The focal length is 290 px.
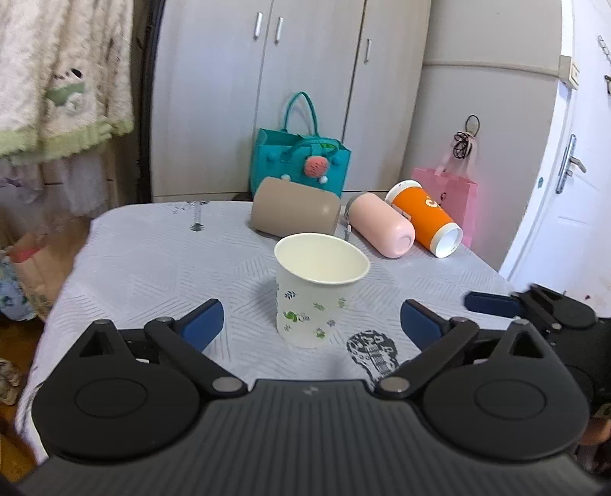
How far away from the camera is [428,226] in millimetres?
415

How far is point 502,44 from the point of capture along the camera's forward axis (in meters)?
0.652

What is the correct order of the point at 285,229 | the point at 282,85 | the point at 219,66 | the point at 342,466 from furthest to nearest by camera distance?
the point at 282,85 > the point at 219,66 > the point at 285,229 > the point at 342,466

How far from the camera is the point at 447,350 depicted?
7.2cm

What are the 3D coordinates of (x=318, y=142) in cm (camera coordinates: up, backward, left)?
(25.4, -74.6, -2.6)

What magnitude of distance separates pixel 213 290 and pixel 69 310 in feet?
0.504

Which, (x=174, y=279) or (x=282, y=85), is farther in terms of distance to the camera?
(x=282, y=85)

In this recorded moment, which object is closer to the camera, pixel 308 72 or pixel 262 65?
pixel 262 65

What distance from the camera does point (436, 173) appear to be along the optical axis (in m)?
0.990

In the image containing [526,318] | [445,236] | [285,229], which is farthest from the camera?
[445,236]

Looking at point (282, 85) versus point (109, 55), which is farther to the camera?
point (282, 85)

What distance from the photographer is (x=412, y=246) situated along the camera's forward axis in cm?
43.7

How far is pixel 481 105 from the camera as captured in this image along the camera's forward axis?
817mm

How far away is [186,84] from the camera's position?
74.0 centimetres

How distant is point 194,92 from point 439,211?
2.558 ft

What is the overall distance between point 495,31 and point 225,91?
39.31 inches

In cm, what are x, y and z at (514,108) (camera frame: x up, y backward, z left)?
(41.7, -68.3, -67.5)

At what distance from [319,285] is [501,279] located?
375 millimetres

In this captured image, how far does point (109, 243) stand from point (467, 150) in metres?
1.048

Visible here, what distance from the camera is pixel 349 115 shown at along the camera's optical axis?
1021 millimetres

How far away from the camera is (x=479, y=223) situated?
2.884 ft

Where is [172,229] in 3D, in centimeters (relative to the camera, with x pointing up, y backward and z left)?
(0.9, -35.3, 18.4)

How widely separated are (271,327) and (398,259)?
22.5cm
